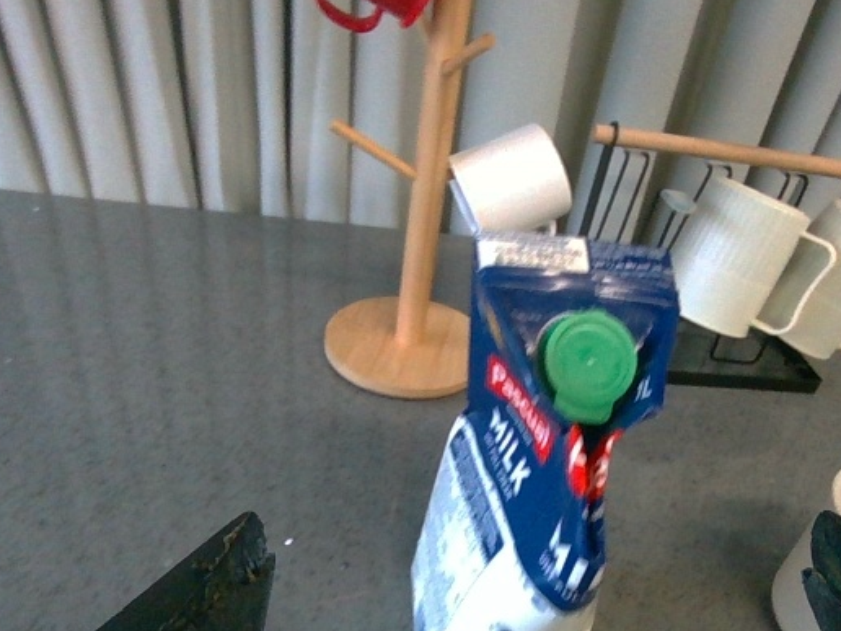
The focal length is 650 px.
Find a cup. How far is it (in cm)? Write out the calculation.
Pixel: (739, 240)
Edge pixels: (713, 330), (780, 202)
Apparent size = √((780 - 713)² + (330 - 202)²) = 144 px
True size ≈ 9.7 cm
Distance = focal length · true size / apparent size = 650 · 9.7 / 144 = 43.8 cm
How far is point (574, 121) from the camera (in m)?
0.661
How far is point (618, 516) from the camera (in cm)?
40.5
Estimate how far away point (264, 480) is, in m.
0.379
